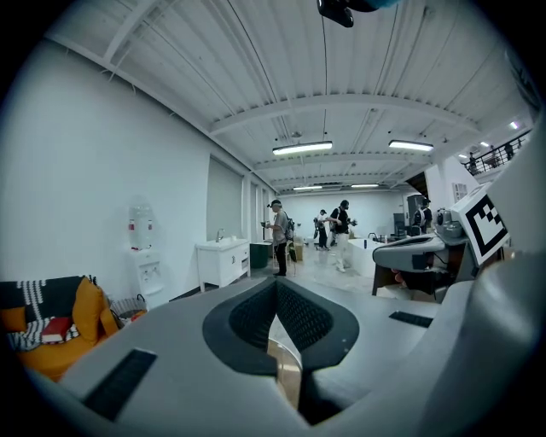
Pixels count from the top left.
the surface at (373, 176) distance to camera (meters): 4.10
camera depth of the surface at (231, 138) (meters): 2.46
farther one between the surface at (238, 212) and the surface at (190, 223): surface at (238, 212)
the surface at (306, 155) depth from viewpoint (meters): 3.28
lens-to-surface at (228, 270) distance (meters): 1.93
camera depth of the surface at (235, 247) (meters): 2.19
